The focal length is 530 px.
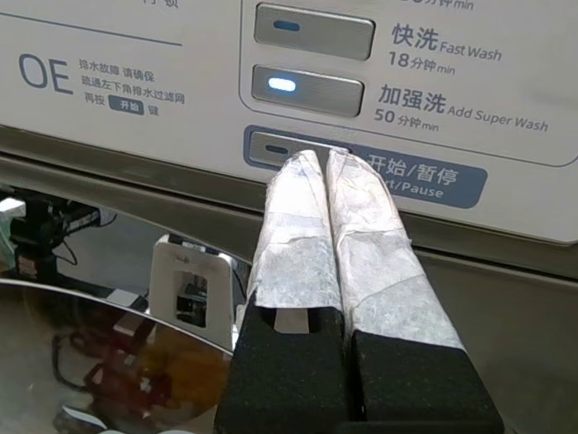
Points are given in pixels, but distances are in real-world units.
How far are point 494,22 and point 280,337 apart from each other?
3.32 inches

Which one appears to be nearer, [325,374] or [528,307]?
[325,374]

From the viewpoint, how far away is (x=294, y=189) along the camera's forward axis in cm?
11.7

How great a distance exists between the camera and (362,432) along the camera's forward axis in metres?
0.068

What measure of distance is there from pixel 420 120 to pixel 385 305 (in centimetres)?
6.5

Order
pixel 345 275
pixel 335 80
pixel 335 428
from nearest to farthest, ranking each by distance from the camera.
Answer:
pixel 335 428, pixel 345 275, pixel 335 80

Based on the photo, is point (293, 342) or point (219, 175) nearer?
point (293, 342)

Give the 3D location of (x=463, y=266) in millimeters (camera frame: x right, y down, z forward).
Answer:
(53, 15, 165)

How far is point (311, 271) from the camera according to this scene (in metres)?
0.094

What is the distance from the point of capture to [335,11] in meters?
0.123

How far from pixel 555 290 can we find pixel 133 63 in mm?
140

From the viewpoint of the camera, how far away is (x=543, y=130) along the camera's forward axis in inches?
5.16

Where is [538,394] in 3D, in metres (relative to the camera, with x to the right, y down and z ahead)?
(0.089, 0.063, 0.195)

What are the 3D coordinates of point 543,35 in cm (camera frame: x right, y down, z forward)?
(5.6, -4.0, 11.7)

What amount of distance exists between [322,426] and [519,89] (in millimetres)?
94

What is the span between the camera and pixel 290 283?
92mm

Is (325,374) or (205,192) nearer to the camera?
(325,374)

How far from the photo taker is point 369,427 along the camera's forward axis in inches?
2.70

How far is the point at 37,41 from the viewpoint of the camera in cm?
14.7

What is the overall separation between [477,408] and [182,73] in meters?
0.109

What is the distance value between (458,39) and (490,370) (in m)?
0.122

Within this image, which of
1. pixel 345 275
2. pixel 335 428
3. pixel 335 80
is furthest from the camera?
pixel 335 80

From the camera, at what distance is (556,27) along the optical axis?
0.115 m
